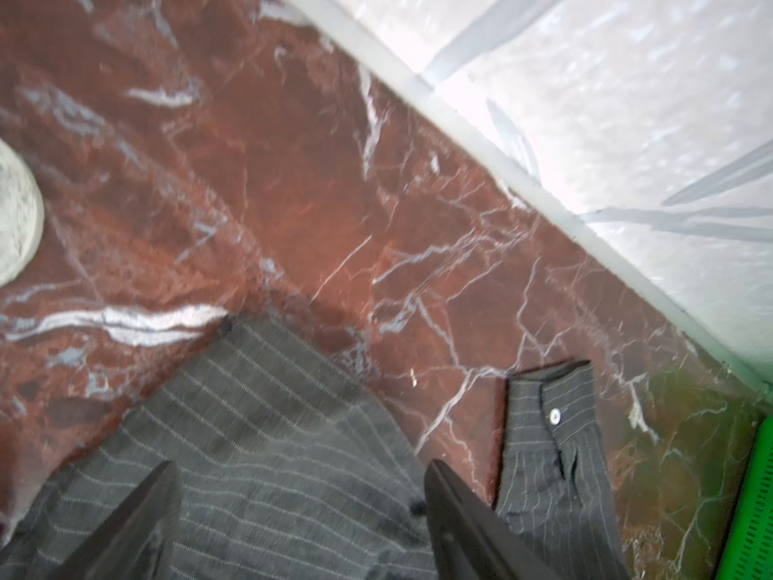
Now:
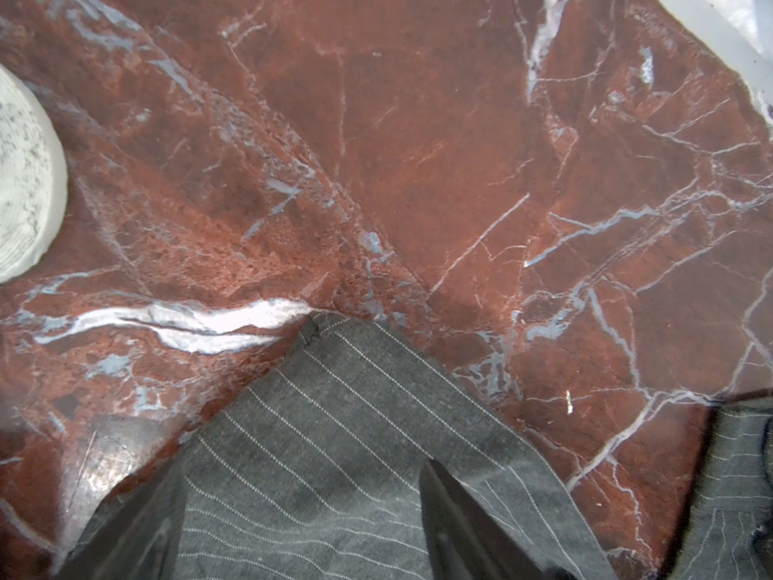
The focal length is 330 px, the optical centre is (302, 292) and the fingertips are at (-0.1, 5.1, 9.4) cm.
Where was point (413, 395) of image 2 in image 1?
[296, 365]
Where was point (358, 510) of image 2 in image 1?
[259, 449]
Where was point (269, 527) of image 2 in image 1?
[194, 471]
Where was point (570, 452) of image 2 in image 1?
[419, 415]
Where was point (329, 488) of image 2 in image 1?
[238, 434]
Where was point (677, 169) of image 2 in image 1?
[461, 222]
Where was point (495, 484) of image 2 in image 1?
[353, 423]
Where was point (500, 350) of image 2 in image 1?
[362, 340]
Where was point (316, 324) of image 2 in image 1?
[229, 322]
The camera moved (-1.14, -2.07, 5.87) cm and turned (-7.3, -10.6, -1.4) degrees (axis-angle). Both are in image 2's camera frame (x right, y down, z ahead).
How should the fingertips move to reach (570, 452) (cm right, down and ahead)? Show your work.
In image 1: (419, 415)
Lens distortion: small
With the camera's turn undone = (419, 415) rotated by (7.3, 10.6, 1.4) degrees = (484, 381)
Parallax in x = 484 - 570 = -86 px
Pixels from centre = 484 - 302 = 182 px
Depth = (focal length * move right - pixels from centre * move ahead) / parallax = (330 * (-1.14) - 182 * 5.87) / (-86) = (-376.2 - 1068.34) / (-86) = -1444.54 / (-86) = 16.8 cm
Right of the camera ~ 13.7 cm
Down from the camera ~ 7.6 cm
From the fingertips = (right, down, depth) - fingertips = (13.7, 7.6, 16.8) - (-0.1, 5.1, 9.4) = (13.8, 2.5, 7.4) cm
Between the fingers? no
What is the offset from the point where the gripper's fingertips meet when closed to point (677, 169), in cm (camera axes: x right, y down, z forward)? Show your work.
In image 1: (461, 222)
Lens distortion: small
With the camera's turn undone = (461, 222) rotated by (7.3, 10.6, 1.4) degrees = (556, 170)
Parallax in x = 556 - 677 = -121 px
Pixels from centre = 556 - 302 = 254 px
Depth = (focal length * move right - pixels from centre * move ahead) / parallax = (330 * (-1.14) - 254 * 5.87) / (-121) = (-376.2 - 1490.98) / (-121) = -1867.18 / (-121) = 15.4 cm
Right of the camera ~ 17.6 cm
Down from the camera ~ -5.4 cm
From the fingertips = (right, down, depth) - fingertips = (17.6, -5.4, 15.4) - (-0.1, 5.1, 9.4) = (17.7, -10.5, 6.0) cm
Between the fingers? no
